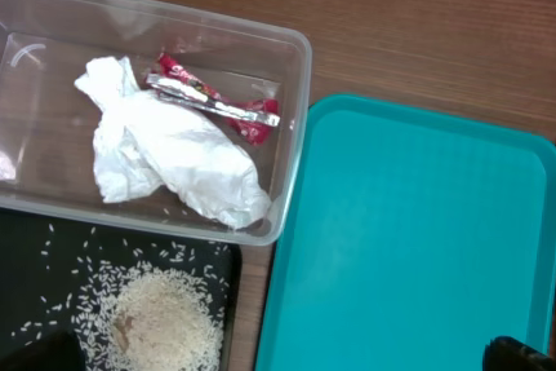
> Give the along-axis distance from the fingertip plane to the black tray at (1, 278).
26.1cm.
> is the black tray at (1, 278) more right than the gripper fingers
no
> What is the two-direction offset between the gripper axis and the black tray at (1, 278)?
Left by 27.8cm and down by 17.1cm.
